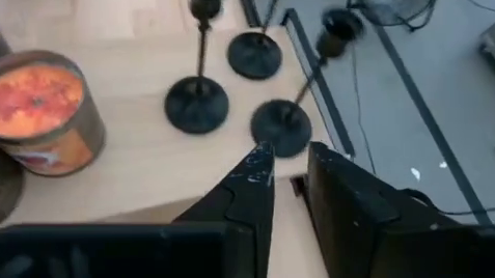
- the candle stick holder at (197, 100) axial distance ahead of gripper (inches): 9.0
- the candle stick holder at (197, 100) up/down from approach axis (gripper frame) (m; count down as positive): 0.069
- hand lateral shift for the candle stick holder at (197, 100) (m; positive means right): -0.071
